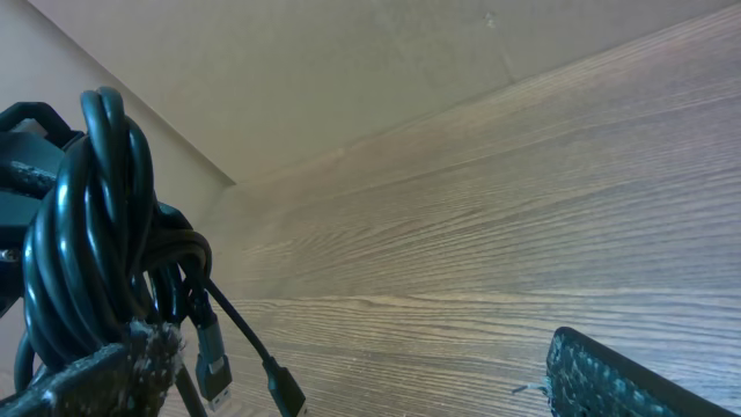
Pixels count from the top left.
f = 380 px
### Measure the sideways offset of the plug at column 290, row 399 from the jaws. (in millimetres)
Roughly 41 millimetres left.

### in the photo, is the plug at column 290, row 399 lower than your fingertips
Yes.

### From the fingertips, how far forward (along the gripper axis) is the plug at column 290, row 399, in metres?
Around 0.066 metres to go.

